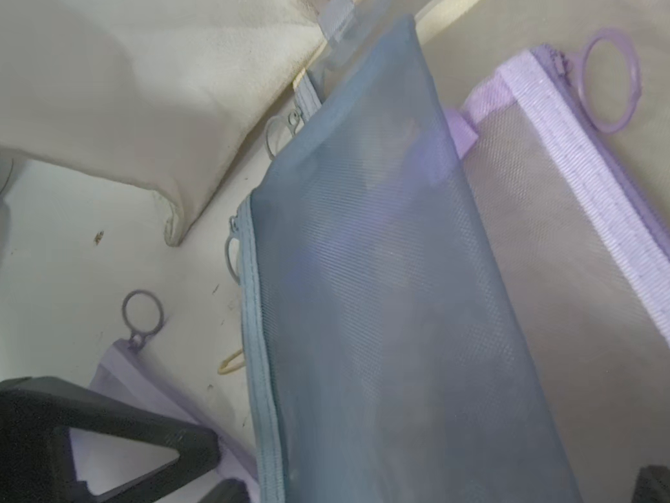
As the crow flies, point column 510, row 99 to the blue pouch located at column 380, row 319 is 8 cm.
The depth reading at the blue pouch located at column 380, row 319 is 15 cm.
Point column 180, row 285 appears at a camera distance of 26 cm.
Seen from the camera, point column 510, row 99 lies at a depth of 12 cm.
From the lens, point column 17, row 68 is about 20 cm away.
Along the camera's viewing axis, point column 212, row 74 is 23 cm out.
